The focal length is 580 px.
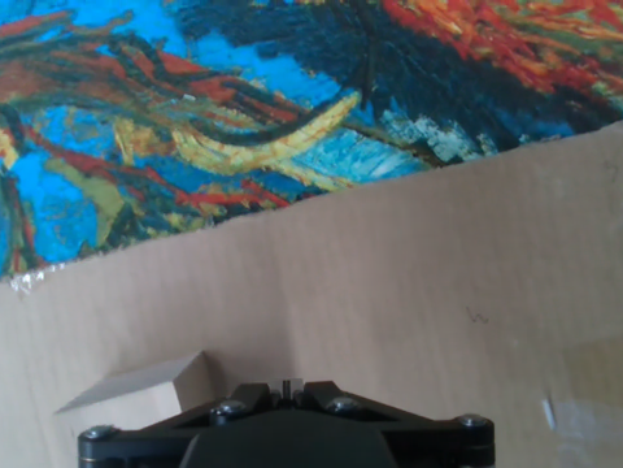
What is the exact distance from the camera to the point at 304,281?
32.2 centimetres

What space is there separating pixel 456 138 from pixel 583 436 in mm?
173

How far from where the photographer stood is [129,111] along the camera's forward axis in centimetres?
32.6

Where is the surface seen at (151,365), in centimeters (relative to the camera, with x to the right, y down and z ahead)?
(-8.9, 7.3, 32.5)

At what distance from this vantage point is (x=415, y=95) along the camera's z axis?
12.58 inches

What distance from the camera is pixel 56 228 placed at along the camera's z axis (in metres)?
0.329

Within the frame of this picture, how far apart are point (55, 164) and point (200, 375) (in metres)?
0.144

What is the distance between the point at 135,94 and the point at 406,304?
19.0 centimetres

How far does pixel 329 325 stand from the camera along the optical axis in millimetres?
321

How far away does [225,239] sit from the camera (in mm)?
323

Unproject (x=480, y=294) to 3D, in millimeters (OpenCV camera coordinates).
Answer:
(91, 32, 318)

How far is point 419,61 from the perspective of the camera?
0.319 metres

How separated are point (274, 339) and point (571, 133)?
0.195 metres

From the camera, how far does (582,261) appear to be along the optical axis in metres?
0.316

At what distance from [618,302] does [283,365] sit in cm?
18.2

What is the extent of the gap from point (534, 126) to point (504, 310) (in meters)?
0.100

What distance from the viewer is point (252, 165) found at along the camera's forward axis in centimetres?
32.5

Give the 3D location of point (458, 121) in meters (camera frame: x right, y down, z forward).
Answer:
(0.080, -0.061, 0.319)
